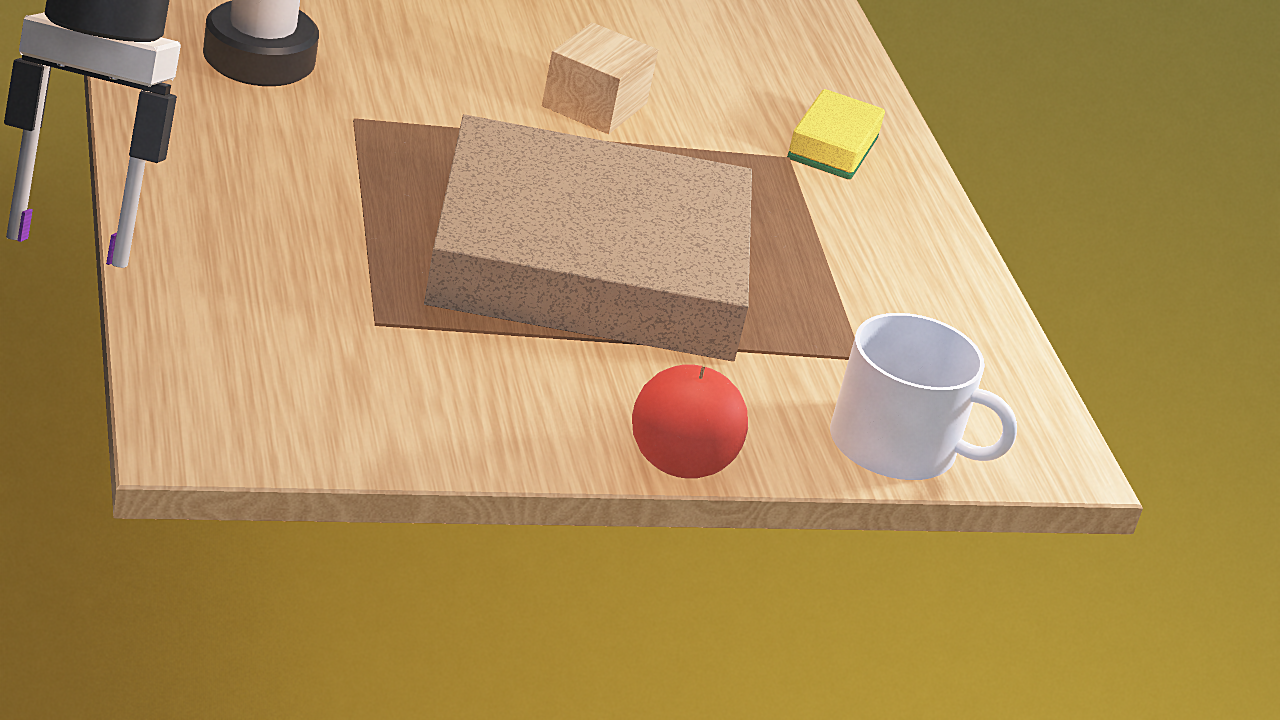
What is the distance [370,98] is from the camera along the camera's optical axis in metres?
2.085

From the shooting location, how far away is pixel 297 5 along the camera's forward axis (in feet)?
6.783

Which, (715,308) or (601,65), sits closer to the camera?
(715,308)

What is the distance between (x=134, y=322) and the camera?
5.817 ft

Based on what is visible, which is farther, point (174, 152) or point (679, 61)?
point (679, 61)

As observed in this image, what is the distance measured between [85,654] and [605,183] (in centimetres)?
77.2

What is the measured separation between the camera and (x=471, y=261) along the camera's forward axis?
1.829 m

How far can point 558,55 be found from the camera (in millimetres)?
2097

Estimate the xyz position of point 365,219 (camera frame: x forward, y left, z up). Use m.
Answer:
(1.931, 0.205, 0.105)

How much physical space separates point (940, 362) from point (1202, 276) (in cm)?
160.7

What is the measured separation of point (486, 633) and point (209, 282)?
0.772 metres

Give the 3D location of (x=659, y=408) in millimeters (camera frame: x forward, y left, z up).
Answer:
(1705, -13, -32)

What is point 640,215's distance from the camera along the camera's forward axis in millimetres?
1913

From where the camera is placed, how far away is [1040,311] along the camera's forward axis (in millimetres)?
3203

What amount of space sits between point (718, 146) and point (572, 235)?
0.292 meters

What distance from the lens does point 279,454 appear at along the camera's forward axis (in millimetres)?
1683

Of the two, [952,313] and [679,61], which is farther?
[679,61]
